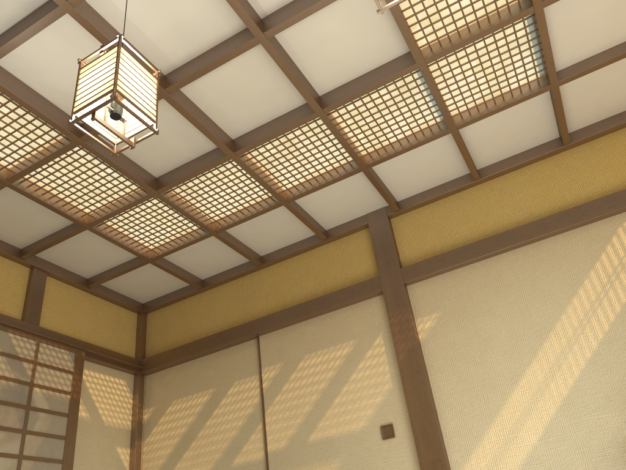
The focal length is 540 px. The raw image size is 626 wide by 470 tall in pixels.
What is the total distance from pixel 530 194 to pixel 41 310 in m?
4.23

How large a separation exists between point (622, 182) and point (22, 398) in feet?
15.8

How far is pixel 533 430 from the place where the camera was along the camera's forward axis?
3586mm

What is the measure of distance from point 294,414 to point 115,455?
5.73 feet

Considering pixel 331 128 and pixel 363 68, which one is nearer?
pixel 363 68

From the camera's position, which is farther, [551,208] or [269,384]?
[269,384]

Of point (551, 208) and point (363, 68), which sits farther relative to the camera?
point (551, 208)

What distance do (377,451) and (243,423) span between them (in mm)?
1289

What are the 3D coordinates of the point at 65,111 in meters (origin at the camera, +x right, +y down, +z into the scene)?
(-1.61, -0.80, 3.52)

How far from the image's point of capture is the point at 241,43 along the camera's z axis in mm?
3115

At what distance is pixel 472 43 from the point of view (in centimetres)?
336

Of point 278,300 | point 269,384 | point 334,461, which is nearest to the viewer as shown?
point 334,461

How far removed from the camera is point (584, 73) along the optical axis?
11.9ft

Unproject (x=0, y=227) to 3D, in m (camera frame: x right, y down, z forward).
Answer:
(-2.53, -0.06, 4.40)

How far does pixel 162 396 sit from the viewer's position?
5.28 m

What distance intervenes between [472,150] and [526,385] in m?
1.82

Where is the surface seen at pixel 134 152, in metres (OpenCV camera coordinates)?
(-1.29, -0.59, 3.92)

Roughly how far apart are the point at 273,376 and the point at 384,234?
157 centimetres

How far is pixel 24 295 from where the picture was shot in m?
4.63

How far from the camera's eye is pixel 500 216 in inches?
171

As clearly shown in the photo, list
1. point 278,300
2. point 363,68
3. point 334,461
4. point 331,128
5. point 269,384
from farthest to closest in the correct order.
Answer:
point 278,300
point 269,384
point 334,461
point 331,128
point 363,68

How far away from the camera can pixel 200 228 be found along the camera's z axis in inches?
184

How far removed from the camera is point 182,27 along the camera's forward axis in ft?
10.2
